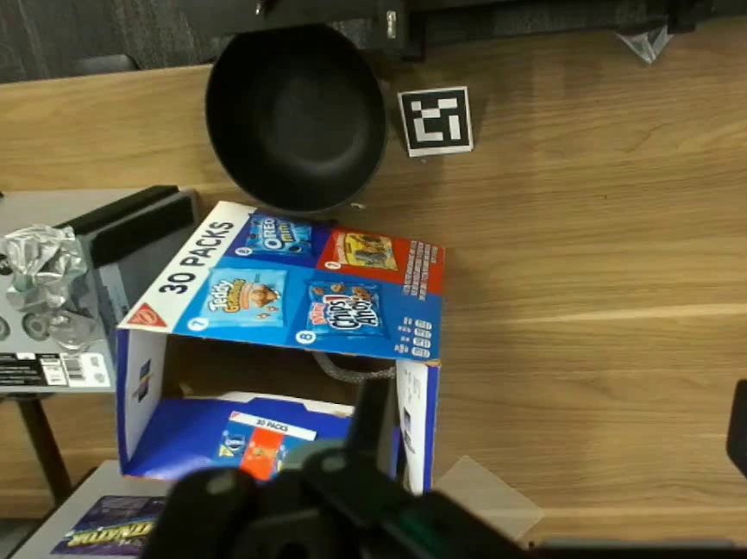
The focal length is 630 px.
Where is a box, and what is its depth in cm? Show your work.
Location: (279, 289)
Edges: (118, 336), (437, 352)
Span in the image = sqrt((437 - 118)**2 + (352 - 336)**2) = 319 px
Actual span ~ 23.5 cm
Depth = focal length * actual span / span in the image = 630 * 23.5 / 319 = 46.4 cm
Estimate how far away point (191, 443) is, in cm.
54.5
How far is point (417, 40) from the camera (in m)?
0.543
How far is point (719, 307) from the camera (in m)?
0.677
